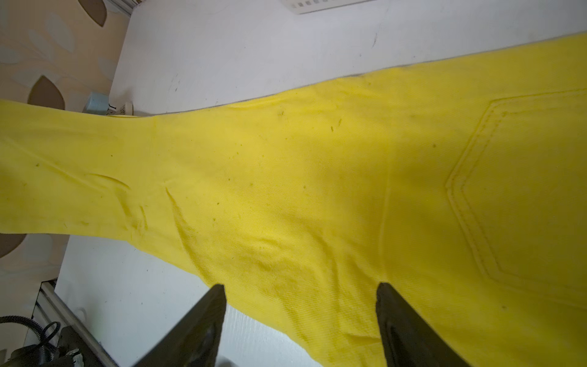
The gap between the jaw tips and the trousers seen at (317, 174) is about 4.9 inches.
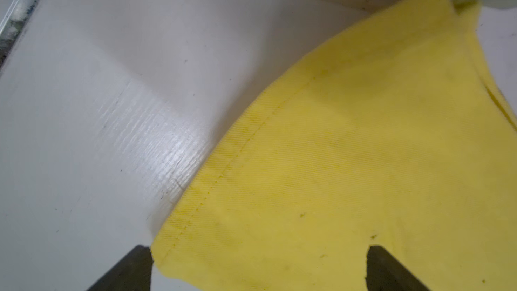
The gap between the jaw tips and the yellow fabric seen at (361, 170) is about 3.3 inches.
